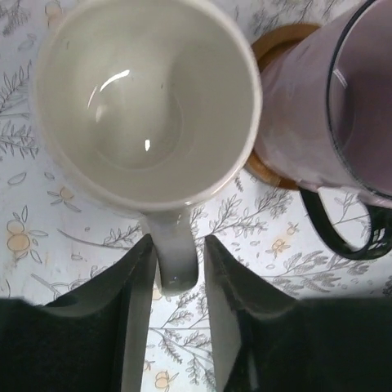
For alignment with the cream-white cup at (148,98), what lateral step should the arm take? Best guess: 1.8cm to the left.
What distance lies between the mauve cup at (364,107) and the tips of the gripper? Something like 15.2cm.
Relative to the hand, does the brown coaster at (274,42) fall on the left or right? That's right.
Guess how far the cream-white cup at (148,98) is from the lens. Somewhere near 18.1cm.
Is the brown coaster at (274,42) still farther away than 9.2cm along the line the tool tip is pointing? yes
